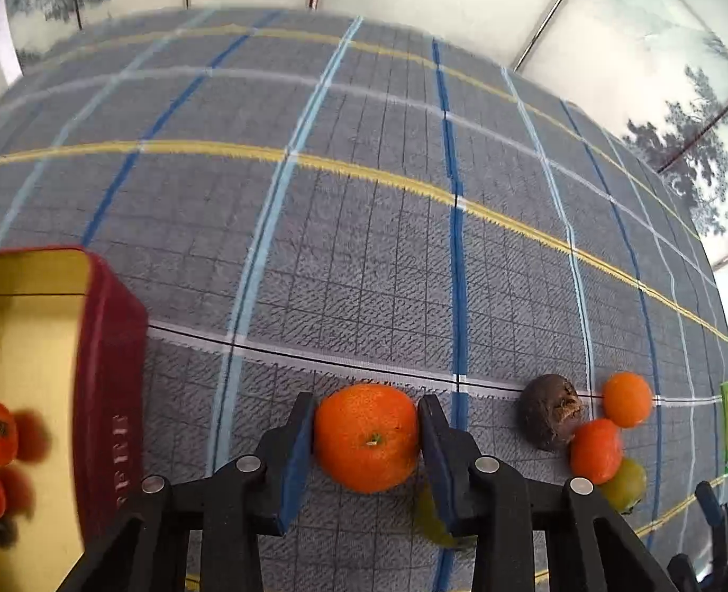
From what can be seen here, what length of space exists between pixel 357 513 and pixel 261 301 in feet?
0.330

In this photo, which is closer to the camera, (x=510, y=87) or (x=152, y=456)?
(x=152, y=456)

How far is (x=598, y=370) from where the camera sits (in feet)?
0.560

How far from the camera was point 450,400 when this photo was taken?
0.140 meters

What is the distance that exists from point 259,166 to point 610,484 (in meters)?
0.272

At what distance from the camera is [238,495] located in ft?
0.192

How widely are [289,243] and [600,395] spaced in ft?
0.686

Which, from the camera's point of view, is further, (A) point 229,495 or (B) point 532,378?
(B) point 532,378

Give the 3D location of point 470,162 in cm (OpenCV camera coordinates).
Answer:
(7.7, -9.8, 21.4)

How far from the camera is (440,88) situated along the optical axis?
25.8 cm

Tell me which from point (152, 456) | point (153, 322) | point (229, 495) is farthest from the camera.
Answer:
point (153, 322)

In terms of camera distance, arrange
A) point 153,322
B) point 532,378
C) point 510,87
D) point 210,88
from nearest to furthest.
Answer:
point 153,322 → point 532,378 → point 210,88 → point 510,87

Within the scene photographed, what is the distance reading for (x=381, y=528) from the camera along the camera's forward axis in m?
0.110

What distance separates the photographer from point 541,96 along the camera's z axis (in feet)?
1.110

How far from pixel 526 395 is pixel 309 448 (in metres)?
0.106

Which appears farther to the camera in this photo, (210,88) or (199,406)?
(210,88)

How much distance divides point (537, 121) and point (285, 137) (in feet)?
0.923

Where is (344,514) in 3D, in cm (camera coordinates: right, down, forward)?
(-0.8, 8.8, 11.0)

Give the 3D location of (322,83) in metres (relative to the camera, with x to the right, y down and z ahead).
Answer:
(-0.033, -0.170, 0.219)

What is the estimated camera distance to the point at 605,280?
8.18 inches

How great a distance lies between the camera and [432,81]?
0.261 m

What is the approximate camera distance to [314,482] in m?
0.114

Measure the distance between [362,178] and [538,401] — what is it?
0.152 metres
